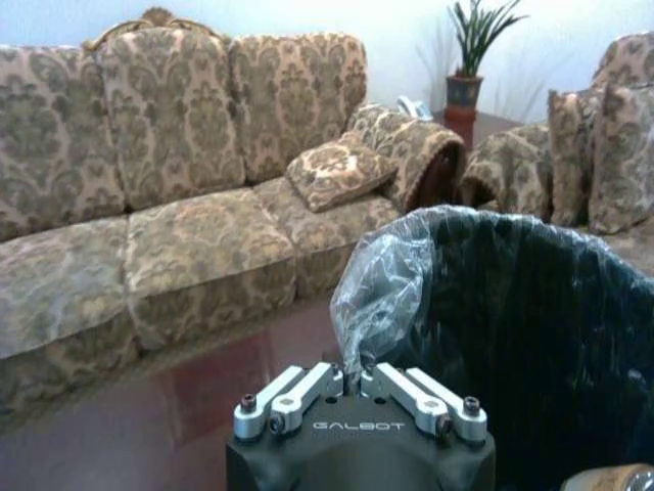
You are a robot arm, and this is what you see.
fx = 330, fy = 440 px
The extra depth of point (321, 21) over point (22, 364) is 106 centimetres.
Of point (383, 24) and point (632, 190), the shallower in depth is point (632, 190).
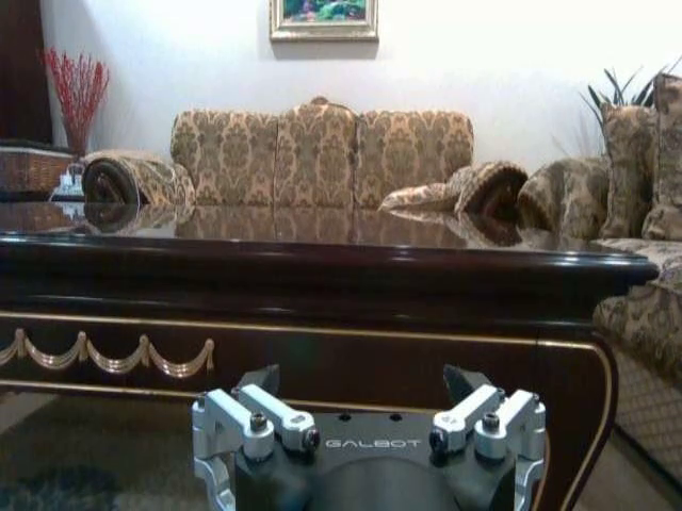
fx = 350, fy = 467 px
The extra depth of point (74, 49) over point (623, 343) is 166 centimetres.
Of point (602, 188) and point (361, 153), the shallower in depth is point (602, 188).
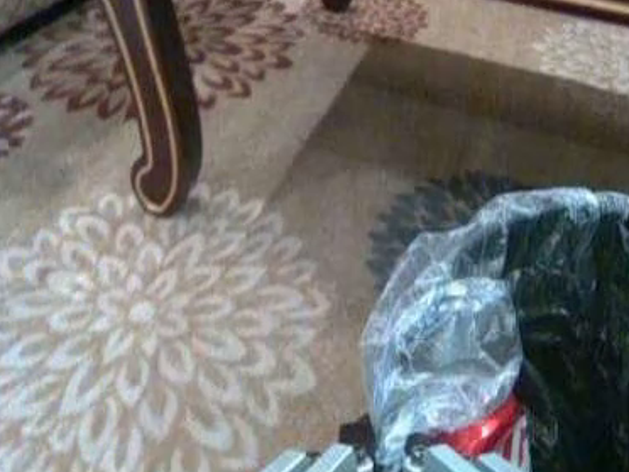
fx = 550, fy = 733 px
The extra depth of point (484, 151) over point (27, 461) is 33 centimetres.
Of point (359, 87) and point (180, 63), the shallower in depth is point (180, 63).
